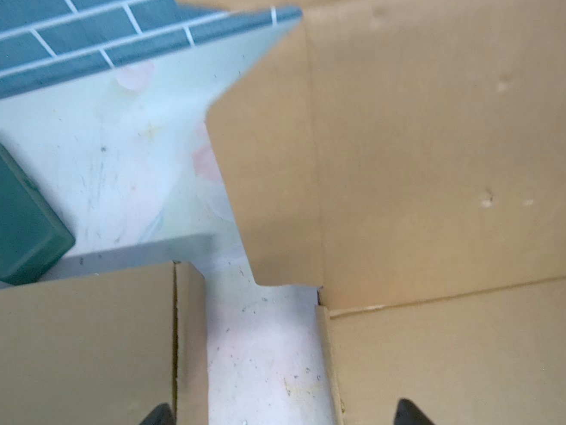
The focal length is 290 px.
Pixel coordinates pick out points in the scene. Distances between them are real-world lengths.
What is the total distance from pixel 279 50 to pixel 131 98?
13.72 inches

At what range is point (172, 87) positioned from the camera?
1.303 feet

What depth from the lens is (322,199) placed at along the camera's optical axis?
6.45 inches

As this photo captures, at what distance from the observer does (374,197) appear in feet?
0.55

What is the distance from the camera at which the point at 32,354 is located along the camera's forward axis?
0.21 metres

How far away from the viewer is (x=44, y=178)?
14.03 inches

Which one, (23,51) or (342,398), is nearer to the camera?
(342,398)

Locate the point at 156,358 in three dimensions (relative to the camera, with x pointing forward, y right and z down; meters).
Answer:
(0.204, -0.094, 0.101)

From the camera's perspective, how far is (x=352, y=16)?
0.12m

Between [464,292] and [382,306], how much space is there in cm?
7.4

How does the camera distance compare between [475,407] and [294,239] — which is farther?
[475,407]

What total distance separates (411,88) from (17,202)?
38.4 centimetres

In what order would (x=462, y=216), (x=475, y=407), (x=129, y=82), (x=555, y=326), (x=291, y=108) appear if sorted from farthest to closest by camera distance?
(x=129, y=82), (x=555, y=326), (x=475, y=407), (x=462, y=216), (x=291, y=108)

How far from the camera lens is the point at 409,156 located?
0.508 feet

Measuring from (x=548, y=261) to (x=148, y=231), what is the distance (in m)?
0.37

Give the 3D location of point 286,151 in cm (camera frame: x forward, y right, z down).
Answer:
(14.4, 0.1, -2.6)

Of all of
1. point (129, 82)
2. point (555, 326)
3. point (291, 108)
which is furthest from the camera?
point (129, 82)

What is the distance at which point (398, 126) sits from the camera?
14.4cm

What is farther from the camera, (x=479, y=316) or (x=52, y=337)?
(x=479, y=316)

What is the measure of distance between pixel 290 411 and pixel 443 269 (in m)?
0.16

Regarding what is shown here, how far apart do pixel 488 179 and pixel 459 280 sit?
10.1 cm

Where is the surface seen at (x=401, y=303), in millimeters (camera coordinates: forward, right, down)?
(253, 107, 77)

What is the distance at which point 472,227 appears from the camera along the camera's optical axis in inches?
7.66
